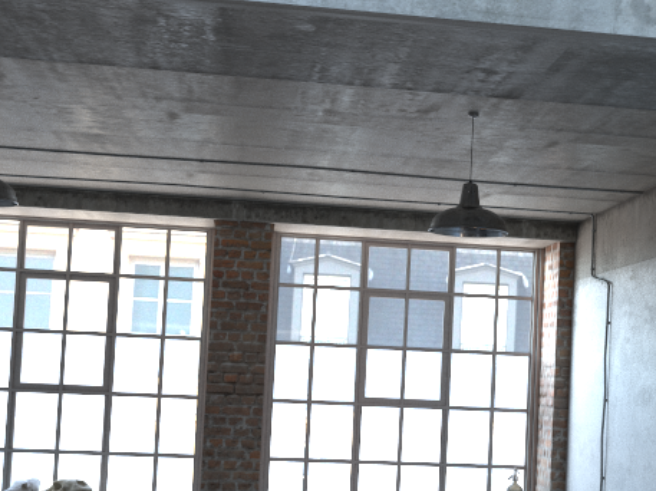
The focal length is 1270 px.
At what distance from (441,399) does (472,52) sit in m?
8.91

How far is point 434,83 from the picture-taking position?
528 cm

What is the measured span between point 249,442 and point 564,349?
3277 mm

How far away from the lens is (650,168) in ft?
31.1

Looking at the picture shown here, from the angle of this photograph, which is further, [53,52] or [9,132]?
[9,132]

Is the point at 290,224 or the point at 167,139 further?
the point at 290,224

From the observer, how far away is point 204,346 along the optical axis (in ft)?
43.2

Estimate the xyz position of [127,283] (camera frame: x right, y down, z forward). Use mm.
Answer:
(-2032, 395, 13270)

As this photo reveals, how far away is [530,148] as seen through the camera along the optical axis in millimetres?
9007

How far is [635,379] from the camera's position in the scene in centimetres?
1043

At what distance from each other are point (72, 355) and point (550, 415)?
192 inches

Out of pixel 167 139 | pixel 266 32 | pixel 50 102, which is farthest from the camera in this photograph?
pixel 167 139

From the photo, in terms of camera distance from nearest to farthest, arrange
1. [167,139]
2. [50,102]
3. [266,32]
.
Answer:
1. [266,32]
2. [50,102]
3. [167,139]

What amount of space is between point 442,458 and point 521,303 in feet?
6.08

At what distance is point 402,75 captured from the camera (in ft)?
17.0

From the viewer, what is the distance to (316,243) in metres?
13.4

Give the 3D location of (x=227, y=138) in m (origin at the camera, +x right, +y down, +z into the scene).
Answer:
(-0.71, -0.77, 9.36)

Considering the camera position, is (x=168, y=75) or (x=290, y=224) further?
(x=290, y=224)

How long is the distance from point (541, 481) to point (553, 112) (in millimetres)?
6111

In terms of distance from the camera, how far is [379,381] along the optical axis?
1332 cm

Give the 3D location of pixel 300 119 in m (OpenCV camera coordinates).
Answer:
(-0.17, -0.83, 8.54)

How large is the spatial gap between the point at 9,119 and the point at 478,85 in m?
4.85

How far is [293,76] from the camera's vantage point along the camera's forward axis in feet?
17.5
